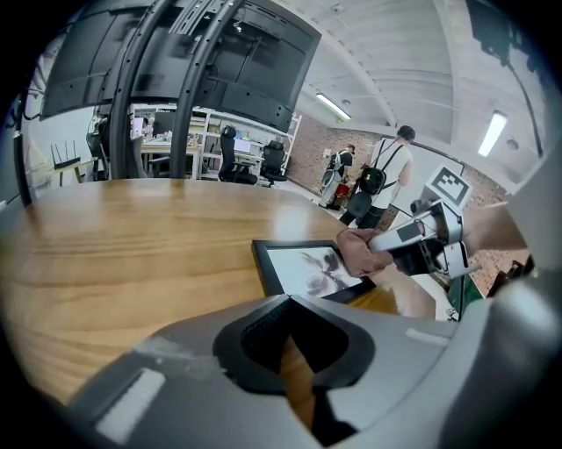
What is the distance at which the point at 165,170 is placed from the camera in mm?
2056

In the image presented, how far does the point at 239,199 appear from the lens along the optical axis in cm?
32.2

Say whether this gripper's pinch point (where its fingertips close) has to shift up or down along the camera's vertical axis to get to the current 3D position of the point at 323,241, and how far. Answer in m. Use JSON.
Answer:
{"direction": "up", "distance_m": 0.028}

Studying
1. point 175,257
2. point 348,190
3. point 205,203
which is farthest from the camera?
point 348,190

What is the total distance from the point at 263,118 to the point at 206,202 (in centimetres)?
45.2

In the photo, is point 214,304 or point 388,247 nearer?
point 214,304

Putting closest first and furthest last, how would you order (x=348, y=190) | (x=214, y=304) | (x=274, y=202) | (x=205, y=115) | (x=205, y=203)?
(x=214, y=304)
(x=205, y=203)
(x=274, y=202)
(x=205, y=115)
(x=348, y=190)

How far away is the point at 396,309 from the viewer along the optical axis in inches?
5.67

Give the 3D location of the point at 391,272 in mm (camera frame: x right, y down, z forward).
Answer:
(227, 94, 228)

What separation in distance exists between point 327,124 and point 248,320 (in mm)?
5066

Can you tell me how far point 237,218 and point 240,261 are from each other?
0.355 ft

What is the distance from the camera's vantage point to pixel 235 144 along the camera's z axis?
2.29 m

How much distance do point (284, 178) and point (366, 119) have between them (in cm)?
278.1

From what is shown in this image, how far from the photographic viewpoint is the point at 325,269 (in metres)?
0.17

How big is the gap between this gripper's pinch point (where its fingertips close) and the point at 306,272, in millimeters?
54

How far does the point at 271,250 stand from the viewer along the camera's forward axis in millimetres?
175

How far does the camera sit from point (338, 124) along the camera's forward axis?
3.26 m

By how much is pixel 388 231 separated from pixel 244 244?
8.34 inches

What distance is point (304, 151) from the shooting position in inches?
171.10

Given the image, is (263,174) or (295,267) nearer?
(295,267)

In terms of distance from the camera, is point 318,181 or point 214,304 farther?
point 318,181

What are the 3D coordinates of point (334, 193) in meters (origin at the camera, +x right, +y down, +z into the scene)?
(1.337, -0.917, 3.343)

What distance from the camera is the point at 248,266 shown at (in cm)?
15.3

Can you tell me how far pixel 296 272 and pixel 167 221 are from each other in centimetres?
20.9

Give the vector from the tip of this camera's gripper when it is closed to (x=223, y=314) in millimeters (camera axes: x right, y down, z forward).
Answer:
(-45, 0, -41)

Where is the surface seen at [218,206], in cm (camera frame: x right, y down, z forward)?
(-13.7, -4.4, 25.9)

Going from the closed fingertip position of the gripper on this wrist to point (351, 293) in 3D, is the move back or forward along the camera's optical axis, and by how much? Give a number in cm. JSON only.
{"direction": "forward", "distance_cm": 3.7}
